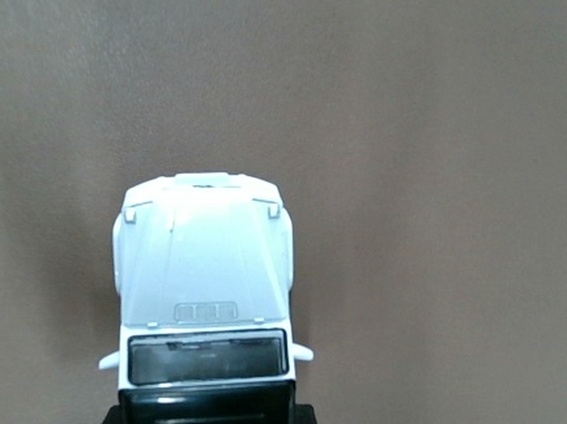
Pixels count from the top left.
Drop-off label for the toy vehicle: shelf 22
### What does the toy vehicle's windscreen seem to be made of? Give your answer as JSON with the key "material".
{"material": "clear plastic"}

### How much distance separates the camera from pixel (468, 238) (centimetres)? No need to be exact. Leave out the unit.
19

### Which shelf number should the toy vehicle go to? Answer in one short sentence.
The toy vehicle should go to shelf 22.

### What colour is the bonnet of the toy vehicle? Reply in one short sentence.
The bonnet is white.

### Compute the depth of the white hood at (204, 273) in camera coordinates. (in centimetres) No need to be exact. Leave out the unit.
13

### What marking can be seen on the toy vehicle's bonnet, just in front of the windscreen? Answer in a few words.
A rectangular vent-like outline

